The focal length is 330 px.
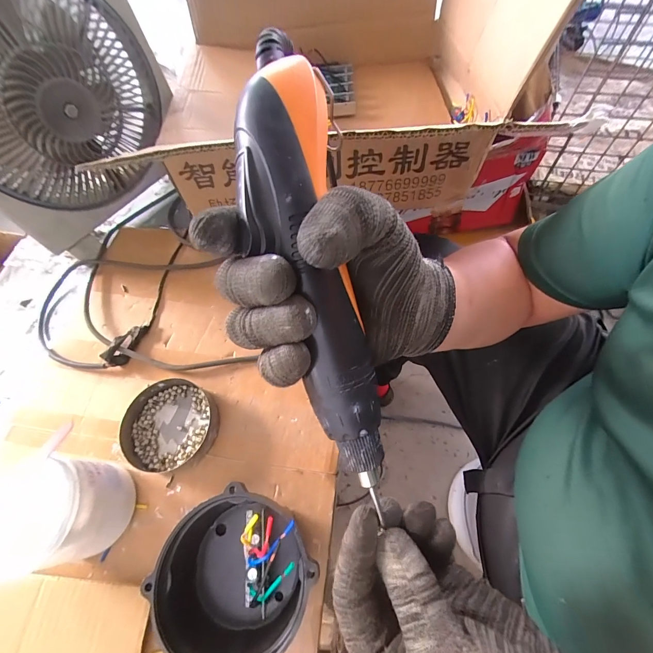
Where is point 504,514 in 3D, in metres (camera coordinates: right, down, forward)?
(0.195, 0.206, 0.363)

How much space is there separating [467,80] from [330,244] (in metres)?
0.620

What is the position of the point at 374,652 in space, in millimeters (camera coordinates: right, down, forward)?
(25, 172, 174)

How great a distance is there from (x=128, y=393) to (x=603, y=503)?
19.71 inches

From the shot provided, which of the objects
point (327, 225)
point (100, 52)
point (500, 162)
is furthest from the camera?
point (500, 162)

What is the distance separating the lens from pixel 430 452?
895mm

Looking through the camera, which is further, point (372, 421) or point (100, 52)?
point (100, 52)

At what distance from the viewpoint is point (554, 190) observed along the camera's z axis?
1026 mm

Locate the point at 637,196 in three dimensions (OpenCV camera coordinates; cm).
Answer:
(22.2, -9.3, 23.6)

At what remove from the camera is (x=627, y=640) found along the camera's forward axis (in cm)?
21.1

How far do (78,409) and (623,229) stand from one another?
1.990 feet

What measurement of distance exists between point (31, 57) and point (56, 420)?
1.412 ft

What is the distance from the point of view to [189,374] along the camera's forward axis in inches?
17.11

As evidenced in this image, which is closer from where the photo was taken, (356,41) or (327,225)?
(327,225)

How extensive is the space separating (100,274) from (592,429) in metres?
0.649

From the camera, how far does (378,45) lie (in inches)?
28.79

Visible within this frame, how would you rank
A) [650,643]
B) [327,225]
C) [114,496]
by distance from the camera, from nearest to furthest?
[327,225] < [650,643] < [114,496]

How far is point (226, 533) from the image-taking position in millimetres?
338

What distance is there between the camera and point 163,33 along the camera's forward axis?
0.918 meters

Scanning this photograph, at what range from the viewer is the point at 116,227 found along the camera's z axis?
0.572 m

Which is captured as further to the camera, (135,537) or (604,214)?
(135,537)

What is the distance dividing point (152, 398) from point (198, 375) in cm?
6.1

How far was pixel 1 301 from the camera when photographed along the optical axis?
52.9 centimetres
